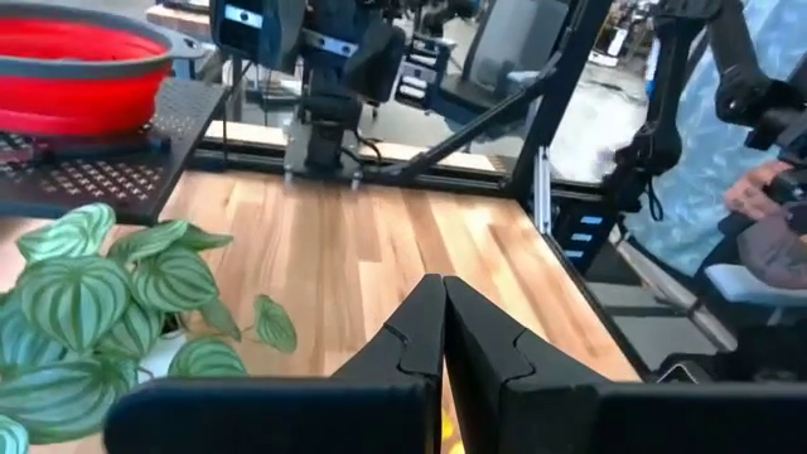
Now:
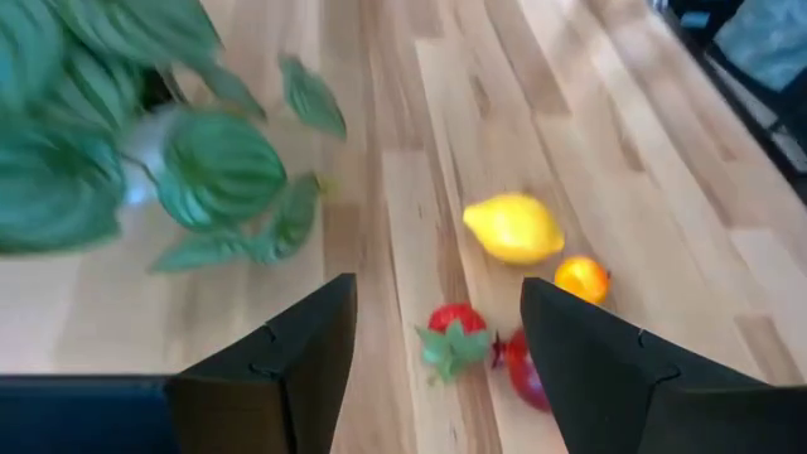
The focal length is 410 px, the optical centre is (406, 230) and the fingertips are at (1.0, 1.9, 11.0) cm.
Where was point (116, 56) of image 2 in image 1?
[154, 308]
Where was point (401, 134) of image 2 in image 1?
[341, 339]
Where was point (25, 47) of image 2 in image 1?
[105, 309]
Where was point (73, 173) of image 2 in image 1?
[107, 383]
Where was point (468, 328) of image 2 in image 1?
out of view
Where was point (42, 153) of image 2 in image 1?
[92, 370]
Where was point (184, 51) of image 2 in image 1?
[195, 301]
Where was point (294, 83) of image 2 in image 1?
[262, 316]
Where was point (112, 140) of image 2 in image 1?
[138, 360]
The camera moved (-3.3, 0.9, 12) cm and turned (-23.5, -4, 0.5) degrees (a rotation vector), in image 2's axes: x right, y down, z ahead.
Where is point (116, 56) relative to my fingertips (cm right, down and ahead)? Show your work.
In image 1: (154, 308)
Lens distortion: small
With the camera's turn undone = (154, 308) rotated by (23.5, 4, -0.5) degrees = (191, 140)
Parallax in y = 140 − 56 = 84 px
Pixels from centre = 140 − 230 = -90 px
Depth = (focal length × move down − pixels from centre × move ahead) / parallax = (410 × 0.9 − (-90) × 12) / 84 = (369 − (-1080)) / 84 = 1449 / 84 = 17.2 cm
Right of the camera ≈ -12.3 cm
Down from the camera ≈ -7.5 cm
From the fingertips = (right, down, depth) − fingertips = (-12.3, -7.5, 17.2) − (1.0, 1.9, 11.0) = (-13.3, -9.4, 6.2) cm
Between the fingers? no
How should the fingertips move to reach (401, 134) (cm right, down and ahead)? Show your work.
In image 1: (341, 339)
Lens distortion: small
With the camera's turn undone = (341, 339) rotated by (23.5, 4, -0.5) degrees = (372, 168)
Parallax in y = 168 − 134 = 34 px
Pixels from centre = 168 − 230 = -62 px
Depth = (focal length × move down − pixels from centre × move ahead) / parallax = (410 × 0.9 − (-62) × 12) / 34 = (369 − (-744)) / 34 = 1113 / 34 = 32.7 cm
Right of the camera = (x − centre x) × depth / focal length = (401 − 406) × 32.7 / 410 = -0.4 cm
Down from the camera = (y − centre y) × depth / focal length = (134 − 230) × 32.7 / 410 = -7.7 cm
From the fingertips = (right, down, depth) − fingertips = (-0.4, -7.7, 32.7) − (1.0, 1.9, 11.0) = (-1.4, -9.6, 21.7) cm
Between the fingers? no
